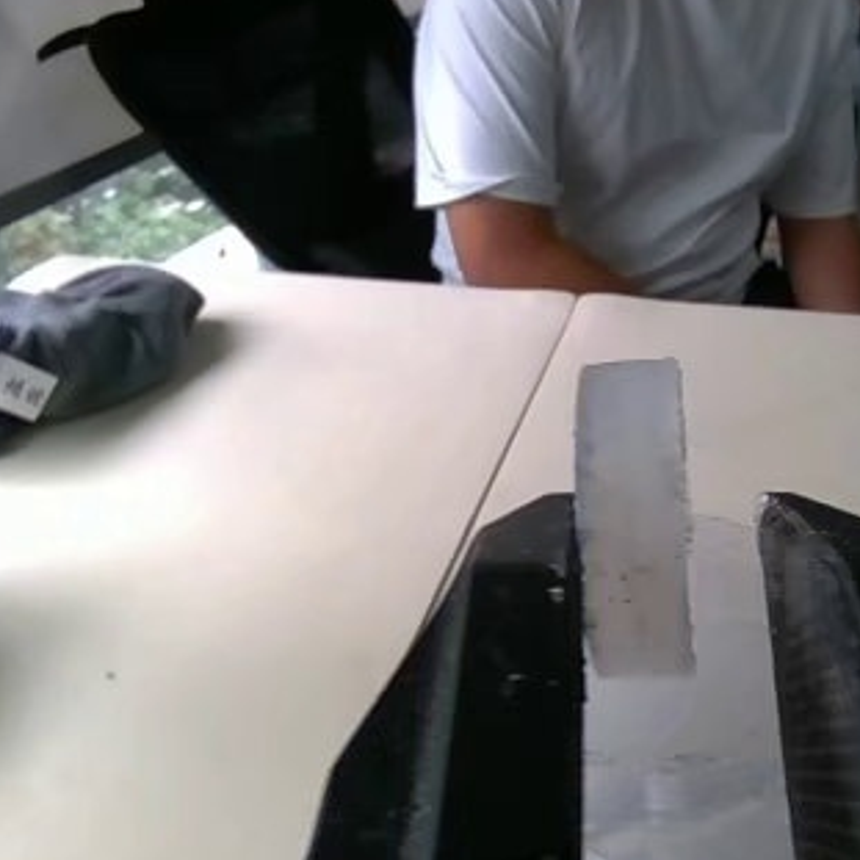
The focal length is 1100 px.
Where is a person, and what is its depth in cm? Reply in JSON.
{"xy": [634, 62], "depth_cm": 90.7}
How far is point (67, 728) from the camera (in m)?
0.39
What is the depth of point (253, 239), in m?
1.10
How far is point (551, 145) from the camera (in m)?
0.91
